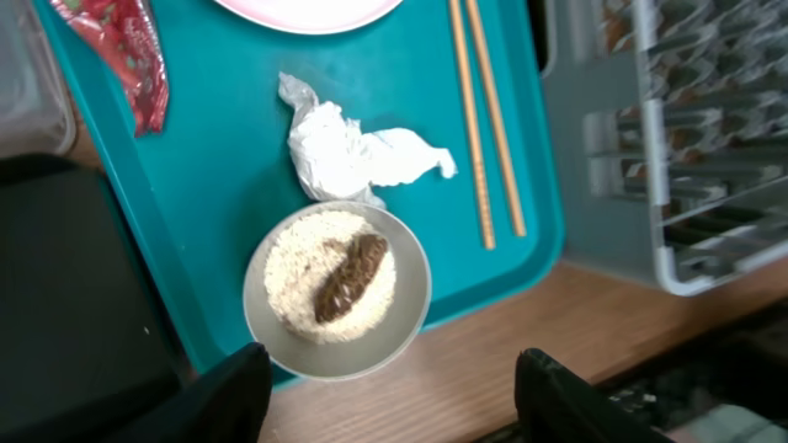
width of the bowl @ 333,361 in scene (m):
0.121
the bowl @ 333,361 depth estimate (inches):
10.9
